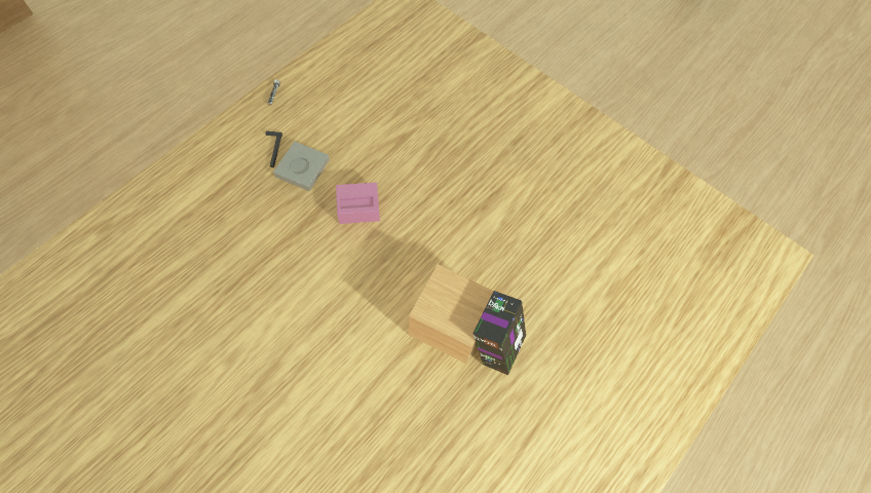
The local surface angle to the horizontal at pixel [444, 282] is 0 deg.
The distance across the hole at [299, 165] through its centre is 3.4 centimeters.
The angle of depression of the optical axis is 64 deg.
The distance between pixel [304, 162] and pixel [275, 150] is 5.9 centimeters.
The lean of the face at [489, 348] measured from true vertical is 0 deg.
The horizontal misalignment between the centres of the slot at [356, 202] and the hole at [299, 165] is 13.3 centimeters.
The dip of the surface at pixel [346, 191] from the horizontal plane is 0 deg.
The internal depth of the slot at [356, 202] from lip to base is 0.6 centimeters.
